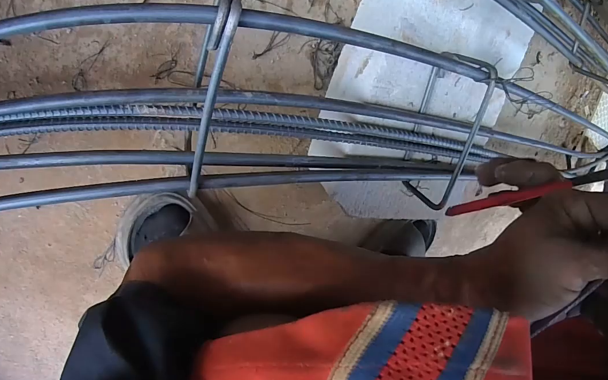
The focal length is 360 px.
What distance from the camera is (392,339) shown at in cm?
8.8

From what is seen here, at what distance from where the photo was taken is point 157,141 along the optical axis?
0.328 meters

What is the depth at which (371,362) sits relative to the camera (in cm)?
8.5

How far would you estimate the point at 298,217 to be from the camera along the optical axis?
0.444 m

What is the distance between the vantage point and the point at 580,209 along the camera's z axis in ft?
0.444

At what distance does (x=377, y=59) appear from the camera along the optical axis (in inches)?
11.68

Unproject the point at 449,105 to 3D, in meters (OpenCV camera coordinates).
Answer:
(0.150, -0.094, 0.347)

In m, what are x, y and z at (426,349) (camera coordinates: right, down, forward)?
(0.032, 0.042, 0.084)

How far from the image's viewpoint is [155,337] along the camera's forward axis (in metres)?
0.150

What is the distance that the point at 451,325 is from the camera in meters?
0.087

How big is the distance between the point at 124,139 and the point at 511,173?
0.333 m

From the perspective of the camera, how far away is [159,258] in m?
0.209

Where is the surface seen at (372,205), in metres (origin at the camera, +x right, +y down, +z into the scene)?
(0.073, 0.017, 0.372)
